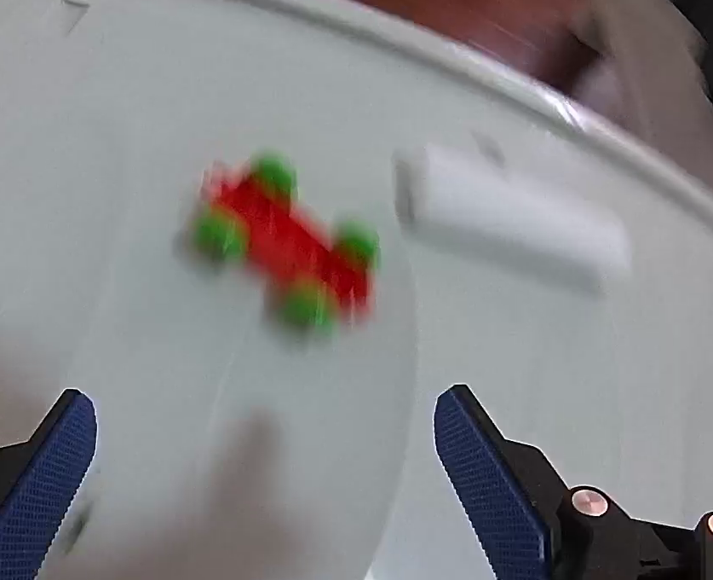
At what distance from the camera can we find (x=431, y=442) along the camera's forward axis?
0.597 ft

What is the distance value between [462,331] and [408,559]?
0.09m

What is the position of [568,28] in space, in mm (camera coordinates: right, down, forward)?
(605, -686, 1221)

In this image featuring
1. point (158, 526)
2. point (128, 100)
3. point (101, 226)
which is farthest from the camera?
point (128, 100)

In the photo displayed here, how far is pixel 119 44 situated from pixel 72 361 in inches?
5.97

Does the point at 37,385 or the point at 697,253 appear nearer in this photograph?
the point at 37,385

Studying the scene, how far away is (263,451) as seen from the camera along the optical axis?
161mm

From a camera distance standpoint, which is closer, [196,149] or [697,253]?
[196,149]

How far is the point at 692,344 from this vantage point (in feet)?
0.85

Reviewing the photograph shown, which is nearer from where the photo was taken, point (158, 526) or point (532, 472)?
point (532, 472)

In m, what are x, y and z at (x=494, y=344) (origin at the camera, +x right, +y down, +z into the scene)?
(0.057, 0.022, 0.209)

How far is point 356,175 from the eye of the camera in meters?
0.22

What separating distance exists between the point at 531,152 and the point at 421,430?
0.17 metres

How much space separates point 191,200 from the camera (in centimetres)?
18.8

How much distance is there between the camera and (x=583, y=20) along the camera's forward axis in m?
1.14

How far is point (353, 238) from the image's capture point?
187 mm

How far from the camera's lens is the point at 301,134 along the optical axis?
220mm

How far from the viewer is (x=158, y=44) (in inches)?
8.45

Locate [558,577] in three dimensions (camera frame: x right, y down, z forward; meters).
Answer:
(0.033, 0.044, 0.069)

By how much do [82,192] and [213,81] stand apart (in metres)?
0.08

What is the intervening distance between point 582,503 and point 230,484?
0.361 feet

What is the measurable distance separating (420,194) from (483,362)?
2.83 inches

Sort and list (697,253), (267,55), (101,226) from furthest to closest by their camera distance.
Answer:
(697,253) → (267,55) → (101,226)
